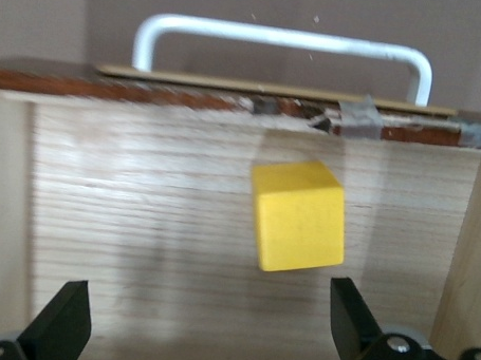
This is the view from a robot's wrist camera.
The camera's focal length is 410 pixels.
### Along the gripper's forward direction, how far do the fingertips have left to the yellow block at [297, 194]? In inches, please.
Still 2.1 in.

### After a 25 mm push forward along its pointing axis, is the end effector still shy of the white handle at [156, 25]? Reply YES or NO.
YES

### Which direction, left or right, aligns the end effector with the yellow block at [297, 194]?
The yellow block at [297, 194]? right.

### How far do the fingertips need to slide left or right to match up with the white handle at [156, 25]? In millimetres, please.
From here, 30 mm left.

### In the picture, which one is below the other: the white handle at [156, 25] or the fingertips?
In the picture, the fingertips are below the white handle at [156, 25].

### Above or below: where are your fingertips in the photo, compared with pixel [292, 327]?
In the photo, the fingertips are above pixel [292, 327].

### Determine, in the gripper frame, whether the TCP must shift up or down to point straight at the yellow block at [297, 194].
Shift up.

